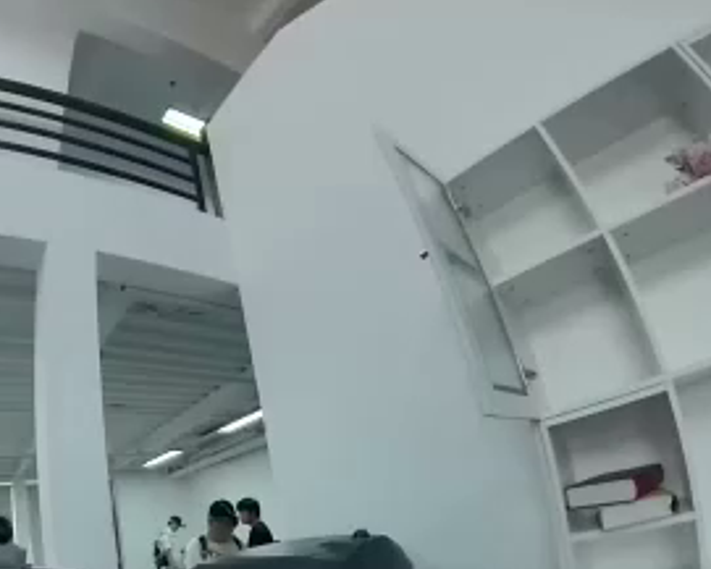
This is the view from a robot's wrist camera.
> how far away is the point at (413,229) from the camera in this shot
4.9 feet.
> please estimate depth for the point at (481,182)
3.8 feet.
> Now determine: the point at (163,310) or the point at (310,530), which is farther from the camera?
The point at (163,310).
> distance camera the point at (368,93)
5.9 feet.
> what is distance between the point at (213,284) and the point at (368,93)
3.7 feet.
